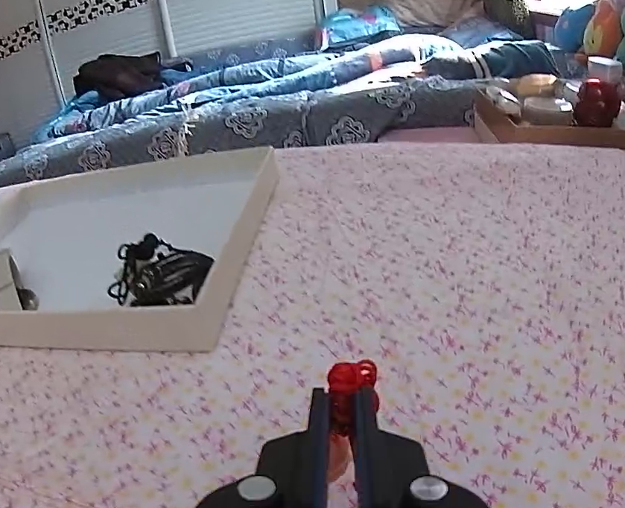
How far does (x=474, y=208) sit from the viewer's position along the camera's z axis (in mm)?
356

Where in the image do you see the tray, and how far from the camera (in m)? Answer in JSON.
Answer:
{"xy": [62, 329], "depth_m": 0.263}

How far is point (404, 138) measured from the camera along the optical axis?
77.0 centimetres

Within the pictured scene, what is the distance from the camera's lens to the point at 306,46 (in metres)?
2.378

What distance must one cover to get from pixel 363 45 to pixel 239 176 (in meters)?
1.954

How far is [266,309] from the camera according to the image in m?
0.284

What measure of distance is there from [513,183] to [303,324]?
0.789ft

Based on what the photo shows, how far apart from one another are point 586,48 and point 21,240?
1428 mm

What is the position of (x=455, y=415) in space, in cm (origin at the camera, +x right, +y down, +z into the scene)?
(6.6, 7.5, 19.8)

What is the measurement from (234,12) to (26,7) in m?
1.612

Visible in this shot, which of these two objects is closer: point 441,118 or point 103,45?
point 441,118

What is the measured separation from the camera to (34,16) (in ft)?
8.253

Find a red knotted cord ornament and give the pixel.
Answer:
(351, 380)

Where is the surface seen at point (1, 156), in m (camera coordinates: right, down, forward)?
(-2.340, -0.763, 2.810)

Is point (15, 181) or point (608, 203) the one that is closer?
point (608, 203)

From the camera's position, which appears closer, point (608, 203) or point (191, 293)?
point (191, 293)

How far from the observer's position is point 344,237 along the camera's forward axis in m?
0.346

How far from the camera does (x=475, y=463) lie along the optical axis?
17.3 centimetres

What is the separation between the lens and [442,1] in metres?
2.125
